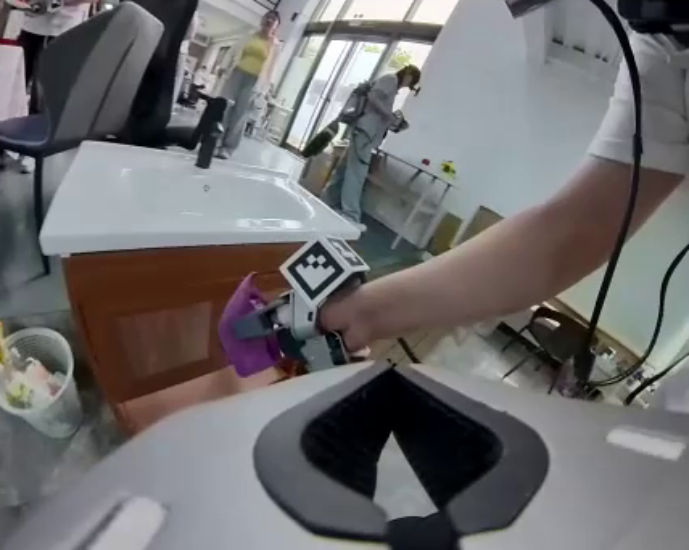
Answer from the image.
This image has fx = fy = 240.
How far from the camera would you say the spot at pixel [300, 224] is? (in cm)
55 centimetres or so.
Quick one: depth of the spot at pixel [409, 211]? (in cm)
258 centimetres or so.
I want the depth gap: how far behind the spot at pixel [301, 267] is the spot at pixel [383, 174]? (in cm)
248 centimetres farther.
What is the depth value of the spot at pixel [459, 137]? (in cm)
Its depth is about 222 centimetres.
Depth estimate for the spot at pixel [546, 332], please. (in cm)
154 centimetres.
